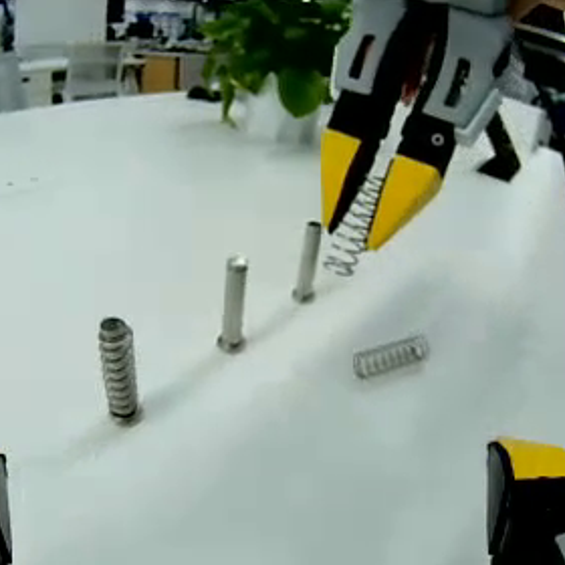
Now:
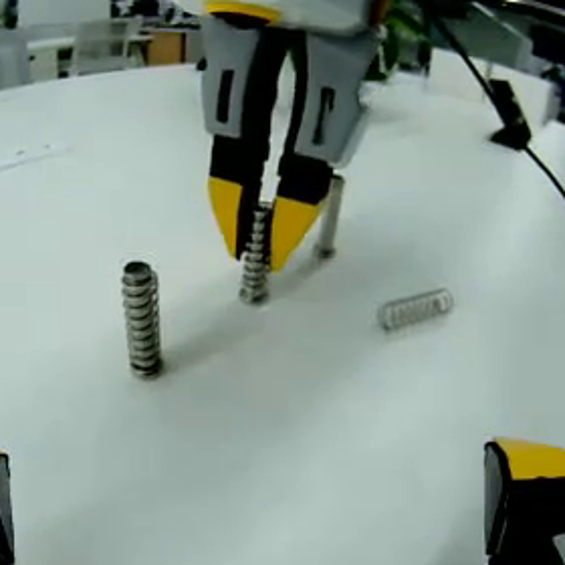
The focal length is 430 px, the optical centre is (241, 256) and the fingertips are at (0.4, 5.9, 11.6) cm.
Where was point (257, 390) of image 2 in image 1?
[230, 439]
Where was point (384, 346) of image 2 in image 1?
[359, 393]
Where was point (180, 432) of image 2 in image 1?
[161, 474]
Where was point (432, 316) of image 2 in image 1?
[407, 364]
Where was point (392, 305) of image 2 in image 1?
[366, 354]
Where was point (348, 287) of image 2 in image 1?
[325, 333]
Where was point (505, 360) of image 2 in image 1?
[480, 405]
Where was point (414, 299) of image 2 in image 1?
[389, 347]
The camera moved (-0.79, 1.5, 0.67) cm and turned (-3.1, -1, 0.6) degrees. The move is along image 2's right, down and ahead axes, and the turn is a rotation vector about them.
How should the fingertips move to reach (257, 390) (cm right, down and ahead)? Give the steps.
Same point in image 1: (230, 439)
Lens distortion: too large to triangulate
Depth ≈ 19.8 cm
Right of the camera ≈ 0.7 cm
Down from the camera ≈ 6.4 cm
From the fingertips = (right, down, depth) − fingertips = (0.7, 6.4, 19.8) − (0.4, 5.9, 11.6) = (0.3, 0.5, 8.2) cm
Between the fingers? no
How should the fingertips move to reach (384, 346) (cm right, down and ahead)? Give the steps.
Same point in image 1: (359, 393)
Lens distortion: too large to triangulate
Depth ≈ 22.9 cm
Right of the camera ≈ 8.0 cm
Down from the camera ≈ 5.0 cm
From the fingertips = (right, down, depth) − fingertips = (8.0, 5.0, 22.9) − (0.4, 5.9, 11.6) = (7.6, -0.9, 11.3) cm
Between the fingers? no
